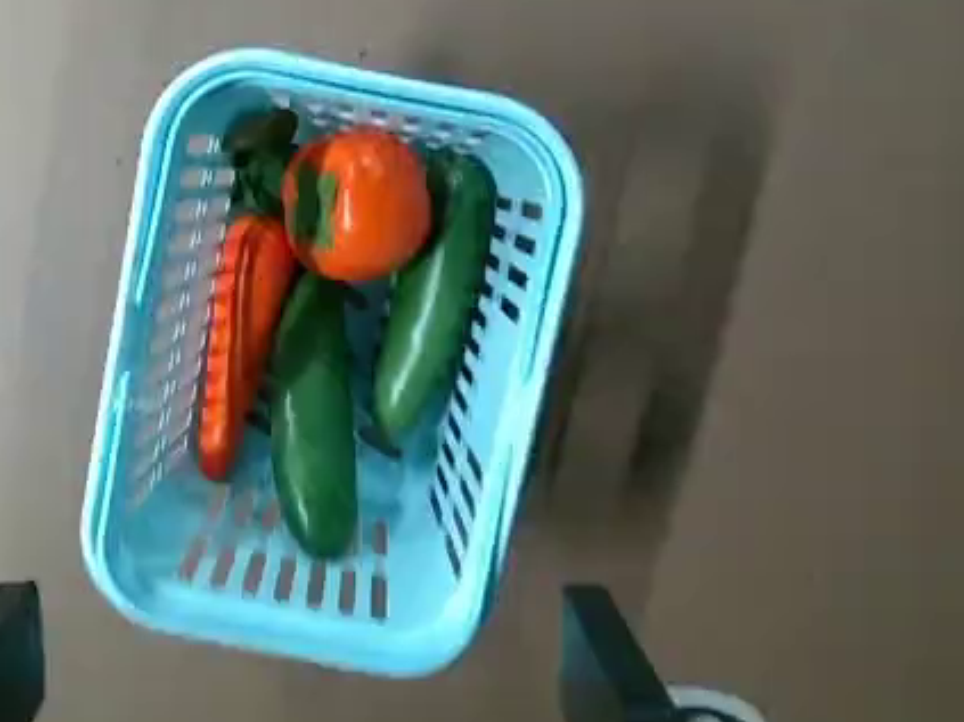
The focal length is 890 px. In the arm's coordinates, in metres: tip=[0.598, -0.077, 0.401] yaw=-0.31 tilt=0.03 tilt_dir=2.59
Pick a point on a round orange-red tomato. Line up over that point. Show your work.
Round orange-red tomato: at (354, 206)
Where the gripper would land: (361, 303)
Gap right in the image ≈ -0.001 m
Gap up in the image ≈ 0.062 m
Image right, in the arm's axes = (cos(yaw), sin(yaw)) = (cos(-0.31), sin(-0.31)) = (0.952, -0.305)
Image up, in the arm's axes = (-sin(yaw), cos(yaw)) = (0.305, 0.952)
Move = gap right · image right + gap up · image up = -0.001 · (0.952, -0.305) + 0.062 · (0.305, 0.952) = (0.018, 0.059) m
New position = tip + move = (0.598, -0.077) + (0.018, 0.059) = (0.616, -0.018) m
Length of the move = √(0.018² + 0.059²) = 0.062 m
Lined up before moving (within 0.02 m)? 0.062 ≥ 0.02, so no
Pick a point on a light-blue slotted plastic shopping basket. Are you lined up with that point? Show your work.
Light-blue slotted plastic shopping basket: at (165, 222)
Where the gripper would land: (361, 303)
Gap right in the image ≈ -0.086 m
Gap up in the image ≈ 0.056 m
Image right, in the arm's axes = (cos(yaw), sin(yaw)) = (cos(-0.31), sin(-0.31)) = (0.952, -0.305)
Image up, in the arm's axes = (-sin(yaw), cos(yaw)) = (0.305, 0.952)
Move = gap right · image right + gap up · image up = -0.086 · (0.952, -0.305) + 0.056 · (0.305, 0.952) = (-0.065, 0.080) m
New position = tip + move = (0.598, -0.077) + (-0.065, 0.080) = (0.533, 0.003) m
Length of the move = √((-0.065)² + 0.080²) = 0.103 m
Lined up (within 0.02 m)? 0.103 ≥ 0.02, so no
